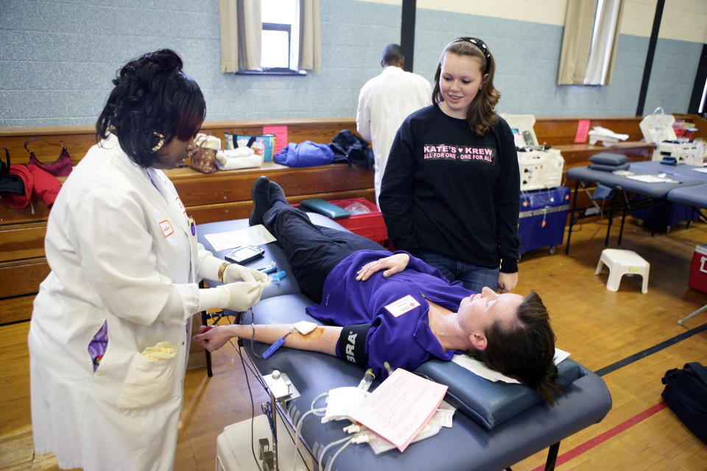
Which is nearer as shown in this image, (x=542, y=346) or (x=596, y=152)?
(x=542, y=346)

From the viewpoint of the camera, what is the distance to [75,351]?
1067 mm

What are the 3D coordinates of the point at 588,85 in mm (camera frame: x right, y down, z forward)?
(2895, -1859, 5418)

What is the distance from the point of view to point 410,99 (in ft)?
9.89

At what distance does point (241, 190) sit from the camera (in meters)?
3.15

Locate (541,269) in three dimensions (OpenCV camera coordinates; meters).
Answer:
(1.54, 0.28, 3.60)

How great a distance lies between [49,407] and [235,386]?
1097mm

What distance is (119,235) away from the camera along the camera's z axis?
37.5 inches

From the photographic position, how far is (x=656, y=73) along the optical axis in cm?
607

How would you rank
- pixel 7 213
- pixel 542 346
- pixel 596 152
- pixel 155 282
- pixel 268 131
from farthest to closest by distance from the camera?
pixel 596 152 > pixel 268 131 > pixel 7 213 > pixel 542 346 > pixel 155 282

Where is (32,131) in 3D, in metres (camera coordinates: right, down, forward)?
(-2.00, -0.65, 2.74)

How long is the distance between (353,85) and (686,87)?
18.4 feet

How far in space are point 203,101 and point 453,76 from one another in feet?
2.85

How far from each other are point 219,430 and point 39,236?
174 cm

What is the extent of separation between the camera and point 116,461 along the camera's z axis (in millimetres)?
1105

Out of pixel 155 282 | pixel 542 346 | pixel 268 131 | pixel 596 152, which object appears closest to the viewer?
pixel 155 282

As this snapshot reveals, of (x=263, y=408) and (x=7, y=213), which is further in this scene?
(x=7, y=213)

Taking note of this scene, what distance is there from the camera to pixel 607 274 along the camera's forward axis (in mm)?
3516

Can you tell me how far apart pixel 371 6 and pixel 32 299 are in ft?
11.1

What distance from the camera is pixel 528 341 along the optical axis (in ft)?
3.92

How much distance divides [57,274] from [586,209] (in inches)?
190

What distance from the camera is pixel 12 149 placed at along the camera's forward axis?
2711 millimetres

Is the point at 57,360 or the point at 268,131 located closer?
the point at 57,360
